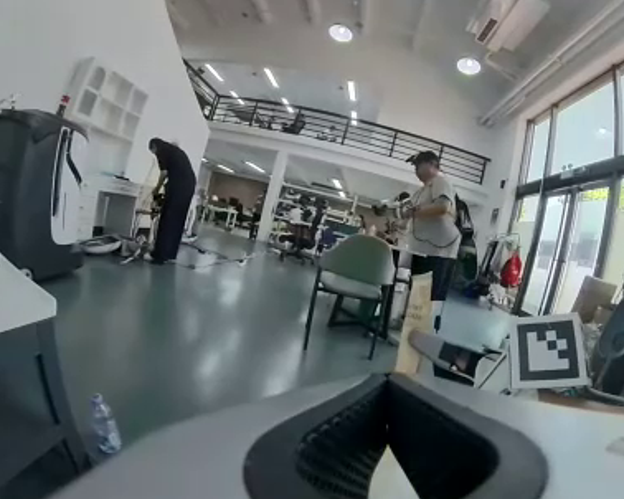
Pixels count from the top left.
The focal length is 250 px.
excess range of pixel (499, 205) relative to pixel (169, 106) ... 1.06 m
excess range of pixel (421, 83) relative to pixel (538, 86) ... 2.33 m
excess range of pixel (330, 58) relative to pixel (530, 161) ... 2.04 m
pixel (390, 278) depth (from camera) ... 1.45 m
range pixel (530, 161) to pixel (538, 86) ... 1.66 m
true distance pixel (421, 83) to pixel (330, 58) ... 2.58 m
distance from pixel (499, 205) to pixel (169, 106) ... 6.52 m
